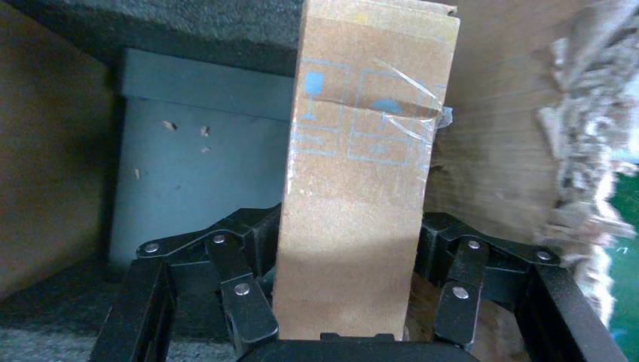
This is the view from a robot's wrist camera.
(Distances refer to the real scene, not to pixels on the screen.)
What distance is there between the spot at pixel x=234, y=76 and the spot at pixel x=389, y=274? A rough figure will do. around 26 centimetres
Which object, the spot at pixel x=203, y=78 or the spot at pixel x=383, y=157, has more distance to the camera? the spot at pixel x=203, y=78
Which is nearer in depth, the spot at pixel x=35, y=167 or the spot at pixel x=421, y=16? the spot at pixel x=421, y=16
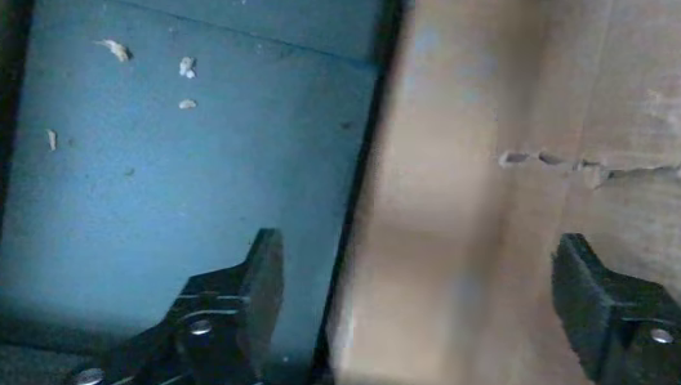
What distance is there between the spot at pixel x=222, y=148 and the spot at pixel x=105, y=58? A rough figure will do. around 7 centimetres
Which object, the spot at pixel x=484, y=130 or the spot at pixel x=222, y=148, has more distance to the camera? the spot at pixel x=222, y=148
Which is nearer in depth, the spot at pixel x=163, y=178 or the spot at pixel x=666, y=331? the spot at pixel x=666, y=331
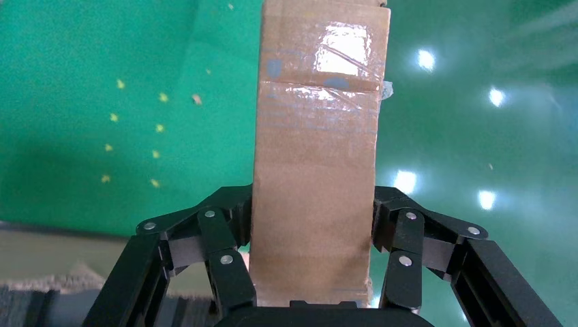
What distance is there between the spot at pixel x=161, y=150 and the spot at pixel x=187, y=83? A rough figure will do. around 13 centimetres
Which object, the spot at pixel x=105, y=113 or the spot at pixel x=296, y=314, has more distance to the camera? the spot at pixel x=105, y=113
